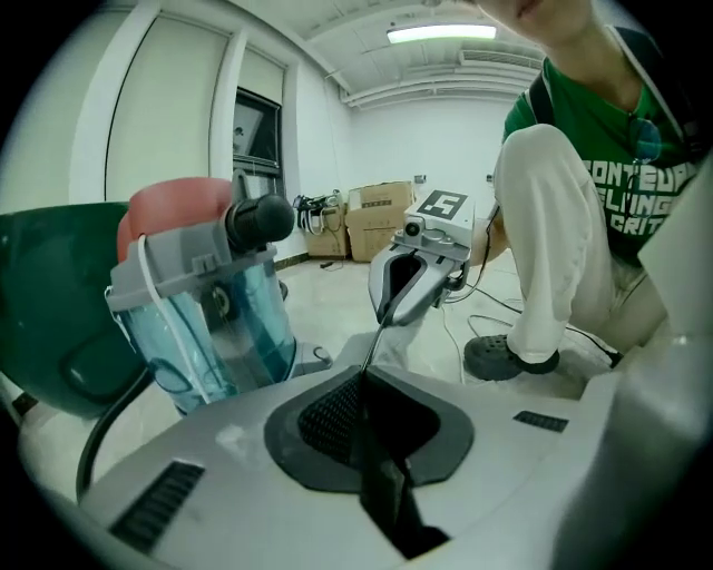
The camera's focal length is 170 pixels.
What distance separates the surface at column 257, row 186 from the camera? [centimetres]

about 145 cm

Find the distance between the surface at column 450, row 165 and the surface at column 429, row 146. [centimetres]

about 45 cm

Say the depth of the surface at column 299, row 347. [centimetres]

about 34 cm

